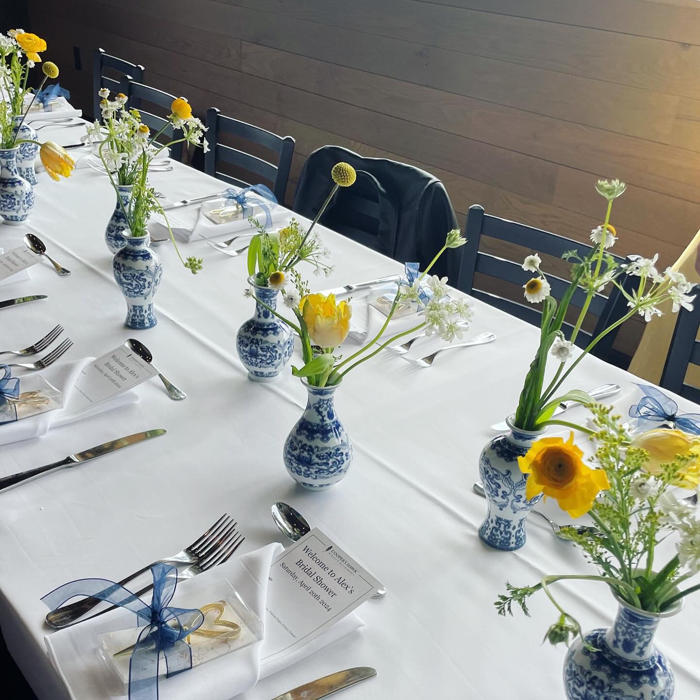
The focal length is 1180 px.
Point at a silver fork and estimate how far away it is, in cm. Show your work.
Pixel: (182, 561)
Edge pixels: (49, 623), (239, 534)
Size in pixels = sqrt((239 - 49)^2 + (623 - 534)^2) = 210 px
True size ≈ 18.6 cm
Distance = focal length * true size / size in pixels = 1180 * 18.6 / 210 = 104.5 cm
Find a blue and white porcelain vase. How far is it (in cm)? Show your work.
Pixel: (505, 488)
Edge pixels: (502, 550), (511, 415)
Size in pixels = sqrt((511 - 502)^2 + (550 - 415)^2) = 135 px
True size ≈ 11.9 cm
Distance = focal length * true size / size in pixels = 1180 * 11.9 / 135 = 104.0 cm
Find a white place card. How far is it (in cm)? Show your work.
Pixel: (311, 592)
Edge pixels: (262, 659), (343, 551)
Size in pixels = sqrt((343 - 262)^2 + (659 - 551)^2) = 135 px
True size ≈ 11.4 cm
Distance = focal length * true size / size in pixels = 1180 * 11.4 / 135 = 99.6 cm
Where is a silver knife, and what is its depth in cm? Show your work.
Pixel: (569, 404)
Edge pixels: (492, 429), (620, 386)
Size in pixels = sqrt((620 - 492)^2 + (429 - 386)^2) = 135 px
True size ≈ 15.1 cm
Distance = focal length * true size / size in pixels = 1180 * 15.1 / 135 = 132.0 cm
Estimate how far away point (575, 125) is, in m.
2.352
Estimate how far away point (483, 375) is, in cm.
136.6
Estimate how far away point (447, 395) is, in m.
1.314
